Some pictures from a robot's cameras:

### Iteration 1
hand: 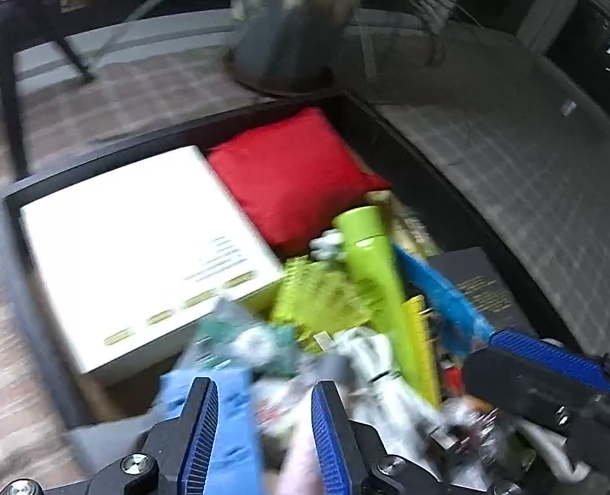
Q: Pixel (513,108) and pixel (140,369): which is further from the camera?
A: Pixel (513,108).
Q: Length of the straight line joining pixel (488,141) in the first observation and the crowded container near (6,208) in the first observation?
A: Around 0.581 m.
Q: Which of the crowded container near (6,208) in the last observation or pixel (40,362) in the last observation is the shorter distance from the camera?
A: Pixel (40,362) in the last observation.

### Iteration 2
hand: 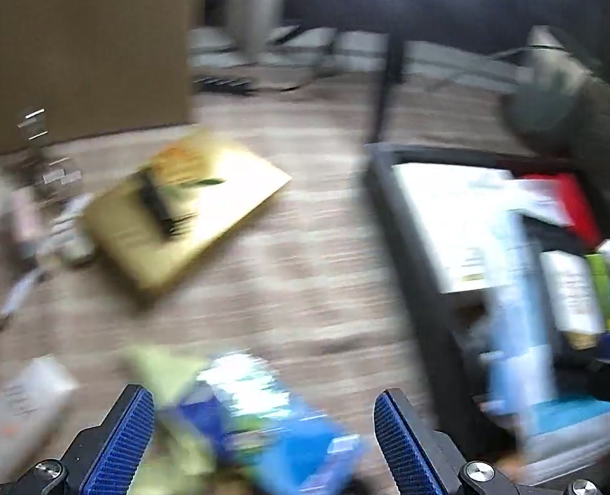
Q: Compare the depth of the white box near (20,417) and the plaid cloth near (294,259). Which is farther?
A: The plaid cloth.
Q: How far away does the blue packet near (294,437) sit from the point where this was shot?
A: Around 0.216 m.
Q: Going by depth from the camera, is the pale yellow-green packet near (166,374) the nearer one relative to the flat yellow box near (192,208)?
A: Yes.
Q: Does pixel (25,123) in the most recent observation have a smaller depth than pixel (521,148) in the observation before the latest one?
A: Yes.
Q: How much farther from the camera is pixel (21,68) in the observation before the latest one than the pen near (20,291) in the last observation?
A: 0.091 m.

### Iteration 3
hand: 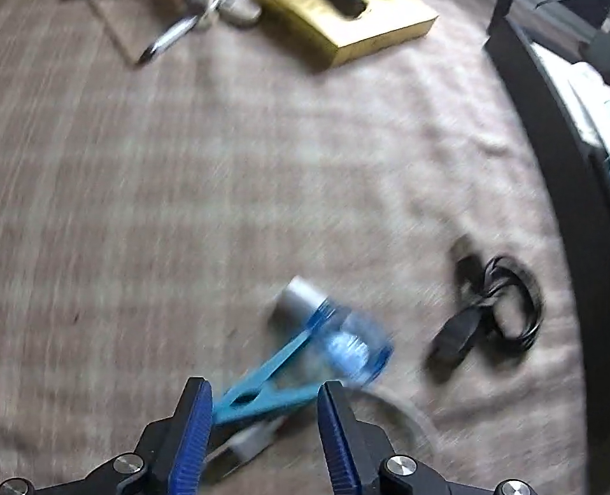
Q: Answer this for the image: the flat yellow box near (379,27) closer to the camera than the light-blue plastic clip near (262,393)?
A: No.
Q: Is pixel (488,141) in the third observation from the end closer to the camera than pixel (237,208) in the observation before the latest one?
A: No.
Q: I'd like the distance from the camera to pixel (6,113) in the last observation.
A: Around 0.186 m.
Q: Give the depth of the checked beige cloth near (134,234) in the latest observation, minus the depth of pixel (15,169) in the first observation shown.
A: -0.056 m.
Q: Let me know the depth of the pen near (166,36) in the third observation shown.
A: Around 0.224 m.
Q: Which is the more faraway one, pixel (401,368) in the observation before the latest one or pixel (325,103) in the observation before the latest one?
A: Pixel (325,103) in the observation before the latest one.
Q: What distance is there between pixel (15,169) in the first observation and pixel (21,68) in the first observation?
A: Around 0.197 m.
